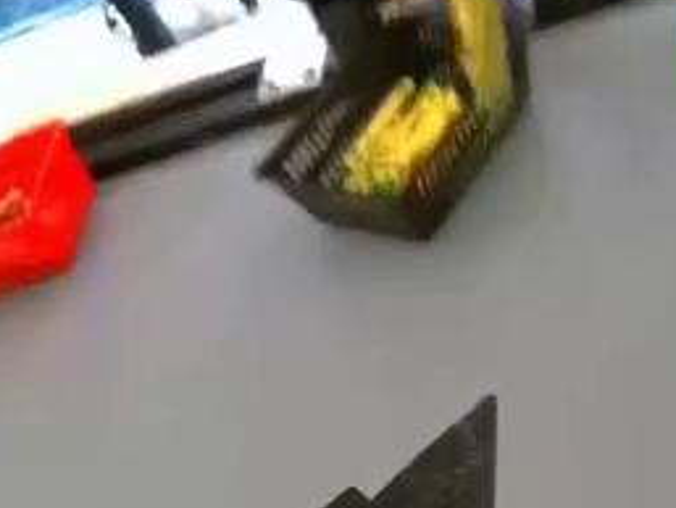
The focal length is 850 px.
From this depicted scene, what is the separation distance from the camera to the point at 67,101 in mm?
854

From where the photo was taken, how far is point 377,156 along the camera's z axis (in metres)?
0.53

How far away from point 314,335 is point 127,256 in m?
0.19

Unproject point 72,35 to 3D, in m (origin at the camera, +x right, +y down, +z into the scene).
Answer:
(-0.961, -0.809, 3.418)

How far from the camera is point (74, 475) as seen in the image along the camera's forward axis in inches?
19.22

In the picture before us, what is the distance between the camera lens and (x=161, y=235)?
0.61 meters

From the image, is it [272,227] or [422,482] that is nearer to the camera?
[422,482]

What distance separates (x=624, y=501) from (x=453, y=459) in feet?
0.90

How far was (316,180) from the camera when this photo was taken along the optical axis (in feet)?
1.75

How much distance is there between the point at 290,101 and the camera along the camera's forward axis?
63.2 centimetres

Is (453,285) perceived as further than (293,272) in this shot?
No

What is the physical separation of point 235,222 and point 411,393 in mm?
216

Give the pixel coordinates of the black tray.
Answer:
[398,148]

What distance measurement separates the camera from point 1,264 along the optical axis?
2.058 feet

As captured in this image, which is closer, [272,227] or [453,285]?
[453,285]

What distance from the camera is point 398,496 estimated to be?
7.4cm

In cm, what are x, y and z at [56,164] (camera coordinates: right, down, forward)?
(-19.5, -6.3, 65.5)

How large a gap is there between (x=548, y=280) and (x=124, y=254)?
0.32 m
